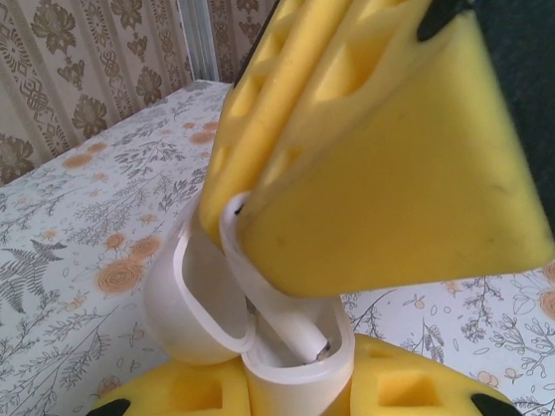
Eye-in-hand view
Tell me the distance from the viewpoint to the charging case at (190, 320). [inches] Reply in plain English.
Judging by eye, the charging case at (190, 320) is 2.3 inches from the camera.
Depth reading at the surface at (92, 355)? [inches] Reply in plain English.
The z-distance from the camera to the surface at (92, 355) is 12.3 inches.
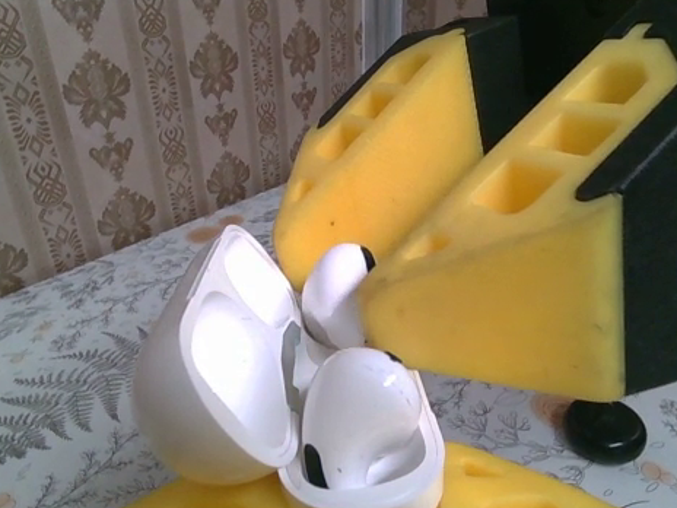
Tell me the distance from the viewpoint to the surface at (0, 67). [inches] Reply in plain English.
Judging by eye, the surface at (0, 67) is 18.9 inches from the camera.
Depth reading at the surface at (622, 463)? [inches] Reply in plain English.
The z-distance from the camera to the surface at (622, 463) is 13.3 inches.
